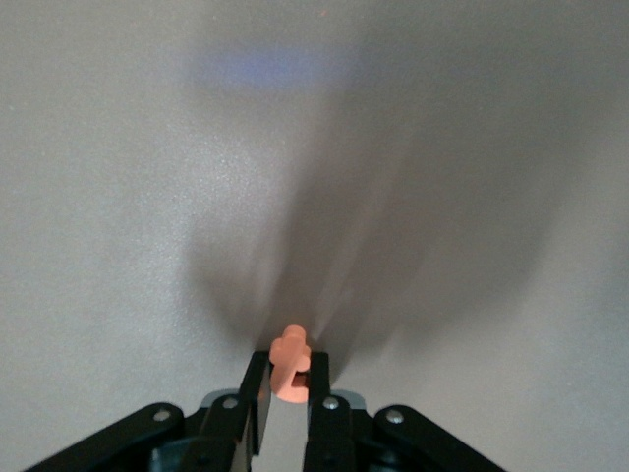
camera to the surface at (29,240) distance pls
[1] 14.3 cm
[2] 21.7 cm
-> [1]
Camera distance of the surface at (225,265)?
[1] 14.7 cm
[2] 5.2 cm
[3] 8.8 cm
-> [1]
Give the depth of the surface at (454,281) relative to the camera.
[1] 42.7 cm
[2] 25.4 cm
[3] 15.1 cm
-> [3]
